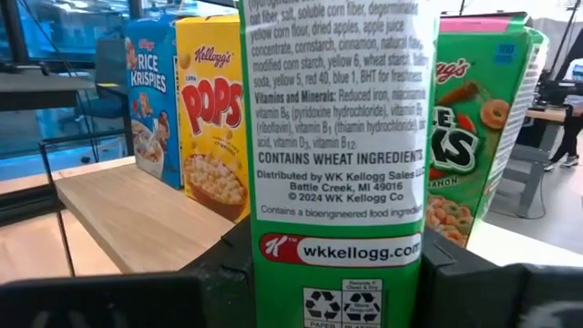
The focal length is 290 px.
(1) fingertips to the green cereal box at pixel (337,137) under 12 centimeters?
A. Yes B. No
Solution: A
